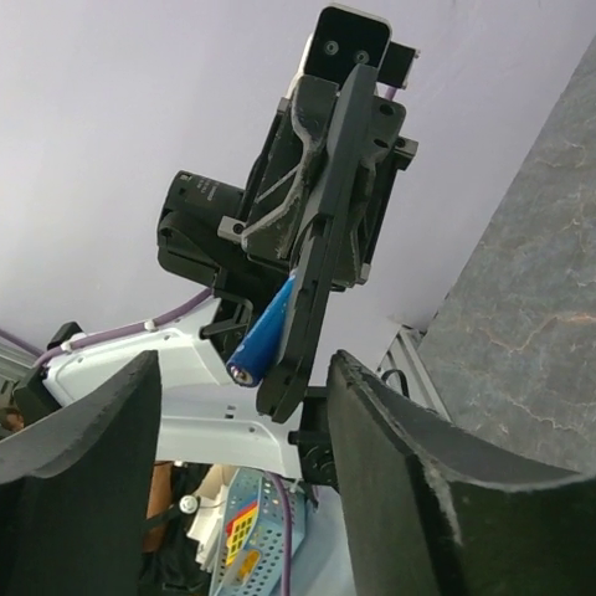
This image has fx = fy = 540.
How far laterally do the gripper fingers have to travel to be aligned with the blue battery at (250, 363) in millimetres? 2 millimeters right
